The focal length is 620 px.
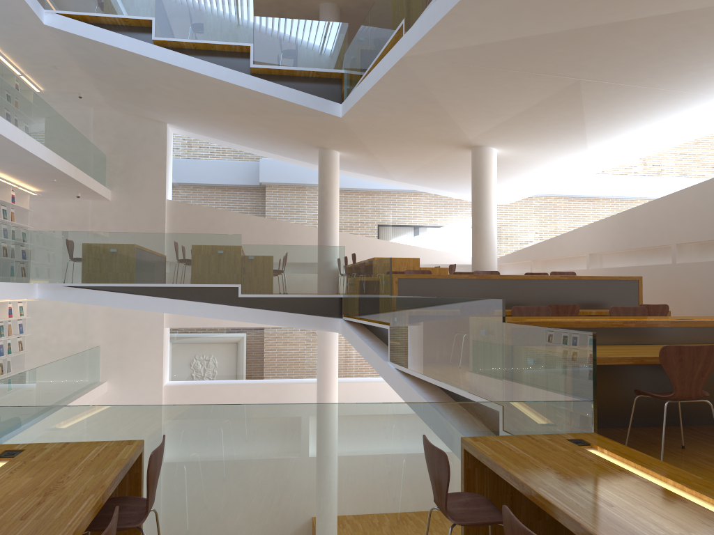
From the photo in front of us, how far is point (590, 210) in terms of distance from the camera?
1063 centimetres

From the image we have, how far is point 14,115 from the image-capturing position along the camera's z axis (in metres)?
8.38

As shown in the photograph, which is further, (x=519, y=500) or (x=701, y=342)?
(x=701, y=342)

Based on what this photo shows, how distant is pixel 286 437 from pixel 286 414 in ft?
0.39

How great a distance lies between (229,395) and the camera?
45.1ft

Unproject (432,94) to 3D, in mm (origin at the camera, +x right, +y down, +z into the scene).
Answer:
(969, -2219, 7919)

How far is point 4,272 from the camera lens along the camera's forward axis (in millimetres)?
8118

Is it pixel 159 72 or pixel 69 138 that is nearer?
pixel 159 72

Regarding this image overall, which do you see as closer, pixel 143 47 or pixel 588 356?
pixel 588 356

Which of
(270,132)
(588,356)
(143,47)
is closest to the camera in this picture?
(588,356)

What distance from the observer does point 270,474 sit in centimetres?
324

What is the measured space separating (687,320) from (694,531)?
3.10 meters

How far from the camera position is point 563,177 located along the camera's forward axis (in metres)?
11.6

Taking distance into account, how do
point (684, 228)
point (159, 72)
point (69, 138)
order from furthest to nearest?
point (69, 138)
point (159, 72)
point (684, 228)

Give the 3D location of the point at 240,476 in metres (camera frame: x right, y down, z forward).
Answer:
(-0.61, 1.09, 3.23)

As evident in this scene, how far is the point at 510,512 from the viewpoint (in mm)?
1888

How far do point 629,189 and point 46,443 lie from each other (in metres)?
8.87

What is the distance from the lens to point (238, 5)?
964 centimetres

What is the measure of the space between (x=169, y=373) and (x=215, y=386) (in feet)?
3.52

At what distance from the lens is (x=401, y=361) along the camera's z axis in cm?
677

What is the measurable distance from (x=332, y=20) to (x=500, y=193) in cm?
528

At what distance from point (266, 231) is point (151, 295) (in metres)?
4.78

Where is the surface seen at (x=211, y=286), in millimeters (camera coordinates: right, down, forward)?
(-2211, 292, 9403)
